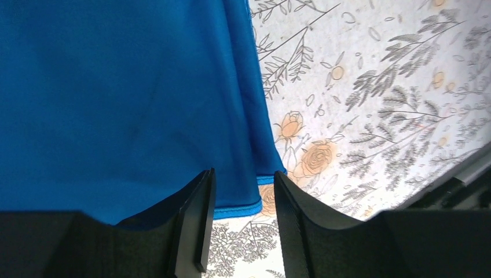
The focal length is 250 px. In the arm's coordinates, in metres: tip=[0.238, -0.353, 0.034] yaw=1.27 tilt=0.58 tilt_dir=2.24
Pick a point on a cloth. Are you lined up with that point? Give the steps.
Cloth: pixel (134, 110)
Where the gripper would land: (238, 167)
Offset right in the picture ≈ -0.055 m
Offset up in the picture ≈ 0.039 m
Picture right, in the arm's axes = (cos(yaw), sin(yaw)) = (cos(1.27), sin(1.27)) = (0.296, 0.955)
Picture up, in the arm's axes = (-sin(yaw), cos(yaw)) = (-0.955, 0.296)
Move = offset right × picture right + offset up × picture up = -0.055 × (0.296, 0.955) + 0.039 × (-0.955, 0.296) = (-0.054, -0.041) m
Target = tip + move = (0.238, -0.353) + (-0.054, -0.041) = (0.184, -0.394) m
Length of the move = √((-0.054)² + (-0.041)²) = 0.068 m
Lined up (within 0.02 m)? 0.068 ≥ 0.02, so no
